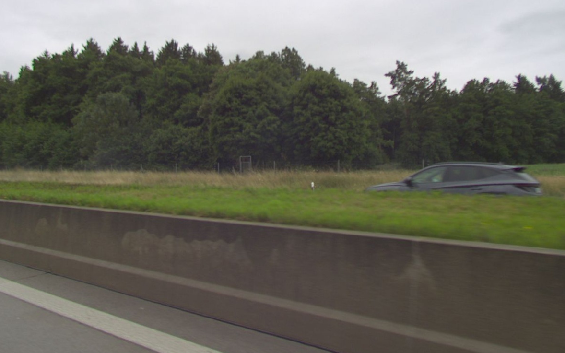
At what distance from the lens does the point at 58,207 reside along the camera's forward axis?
282 inches

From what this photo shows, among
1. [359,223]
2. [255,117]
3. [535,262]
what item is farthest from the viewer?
[255,117]

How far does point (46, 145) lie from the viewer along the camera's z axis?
71.8 metres

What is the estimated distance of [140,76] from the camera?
7701 centimetres

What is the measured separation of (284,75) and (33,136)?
42171 mm

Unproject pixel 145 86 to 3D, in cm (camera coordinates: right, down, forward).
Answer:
(-2124, -1353, 7199)

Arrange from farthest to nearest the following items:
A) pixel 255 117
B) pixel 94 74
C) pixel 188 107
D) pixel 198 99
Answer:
pixel 94 74 > pixel 198 99 > pixel 188 107 > pixel 255 117

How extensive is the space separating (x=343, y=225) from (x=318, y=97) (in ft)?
124

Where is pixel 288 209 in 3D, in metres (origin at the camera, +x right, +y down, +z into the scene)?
(0.06, 0.36, 5.46)

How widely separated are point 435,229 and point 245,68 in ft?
184

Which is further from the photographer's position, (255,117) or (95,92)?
(95,92)

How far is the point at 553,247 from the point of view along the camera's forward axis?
3.29 meters

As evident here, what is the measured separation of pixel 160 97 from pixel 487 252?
66190mm

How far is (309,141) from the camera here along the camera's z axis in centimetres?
4120

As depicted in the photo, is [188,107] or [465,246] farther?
[188,107]

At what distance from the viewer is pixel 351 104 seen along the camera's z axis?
41670mm

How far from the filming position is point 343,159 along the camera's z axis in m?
41.6

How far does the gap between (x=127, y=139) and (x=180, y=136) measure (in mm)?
10202

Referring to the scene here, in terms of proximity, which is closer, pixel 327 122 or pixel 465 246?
pixel 465 246

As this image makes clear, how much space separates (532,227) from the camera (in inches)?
157

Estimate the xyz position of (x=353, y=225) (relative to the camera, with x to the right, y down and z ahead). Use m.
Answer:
(0.59, 0.40, 4.16)

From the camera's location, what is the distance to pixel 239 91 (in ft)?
138

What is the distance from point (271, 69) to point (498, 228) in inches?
2151
